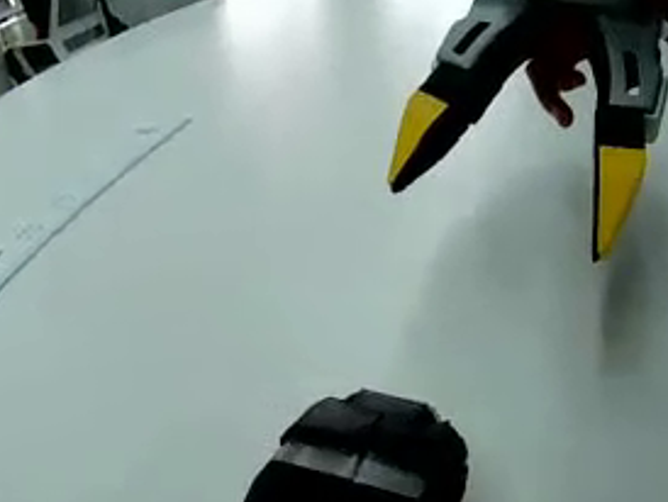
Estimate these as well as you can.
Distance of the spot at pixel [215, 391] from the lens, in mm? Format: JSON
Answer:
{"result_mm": 222}
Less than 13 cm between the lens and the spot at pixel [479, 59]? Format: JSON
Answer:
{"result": false}
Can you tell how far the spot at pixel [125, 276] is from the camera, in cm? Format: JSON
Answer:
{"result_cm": 29.9}
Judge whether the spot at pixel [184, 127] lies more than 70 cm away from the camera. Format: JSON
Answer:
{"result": false}
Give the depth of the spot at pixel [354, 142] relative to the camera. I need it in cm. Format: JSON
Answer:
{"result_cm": 40.9}
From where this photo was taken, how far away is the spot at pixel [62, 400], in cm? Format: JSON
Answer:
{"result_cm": 22.5}
